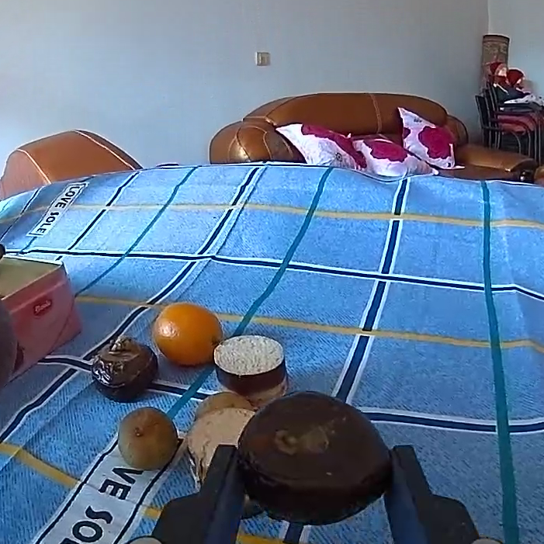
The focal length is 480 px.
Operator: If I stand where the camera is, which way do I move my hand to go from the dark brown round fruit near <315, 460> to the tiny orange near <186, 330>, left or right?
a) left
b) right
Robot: a
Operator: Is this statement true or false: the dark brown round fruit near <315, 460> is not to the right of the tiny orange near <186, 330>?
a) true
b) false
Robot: b
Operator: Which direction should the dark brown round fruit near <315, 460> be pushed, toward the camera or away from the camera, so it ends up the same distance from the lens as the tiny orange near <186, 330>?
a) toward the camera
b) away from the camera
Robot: b
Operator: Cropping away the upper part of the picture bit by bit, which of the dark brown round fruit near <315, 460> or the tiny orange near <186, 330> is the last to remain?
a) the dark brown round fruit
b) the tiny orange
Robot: a
